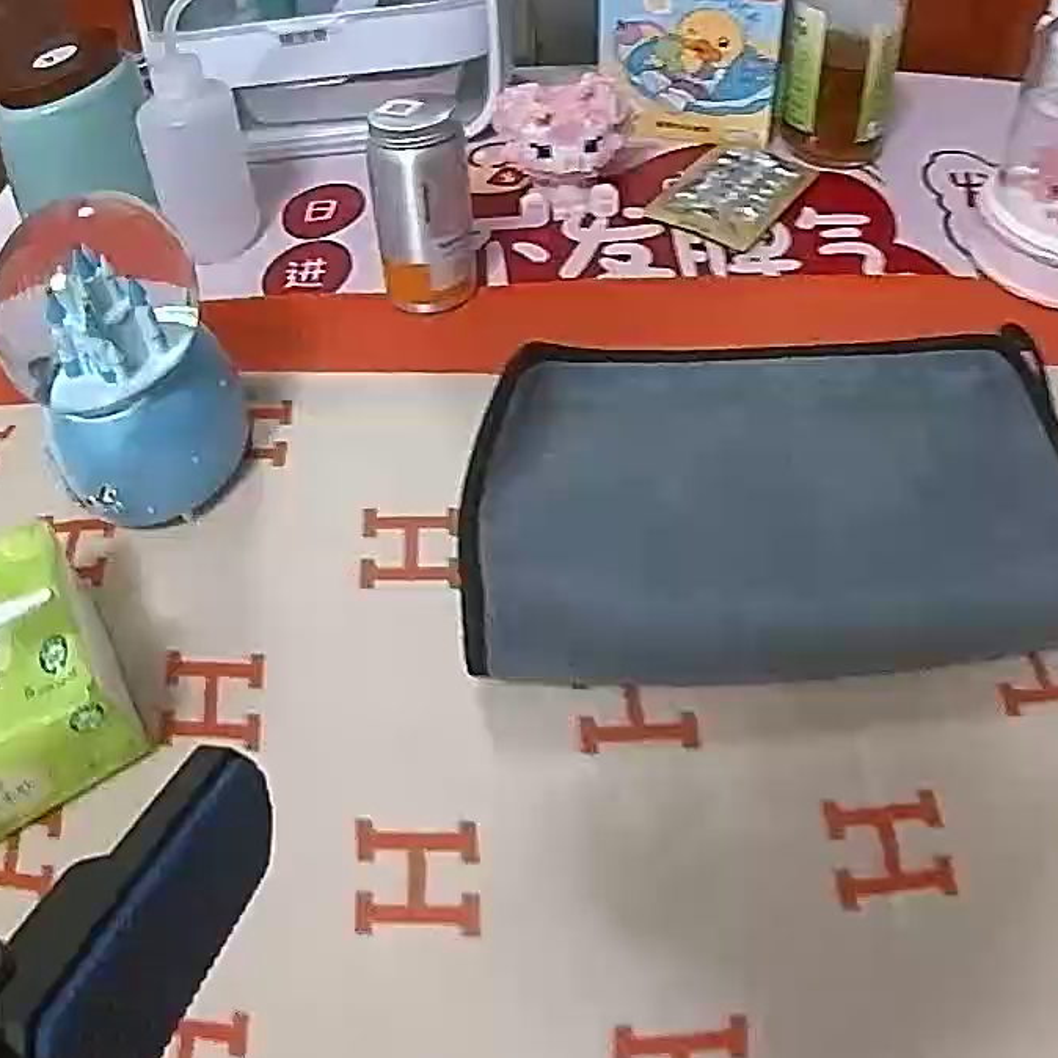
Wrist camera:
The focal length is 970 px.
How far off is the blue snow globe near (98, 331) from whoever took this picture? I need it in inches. 14.1 inches
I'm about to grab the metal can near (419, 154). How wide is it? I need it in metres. 0.049 metres
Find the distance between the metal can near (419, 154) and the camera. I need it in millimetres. 452 millimetres
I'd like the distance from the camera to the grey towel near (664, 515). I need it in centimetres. 42.1 centimetres
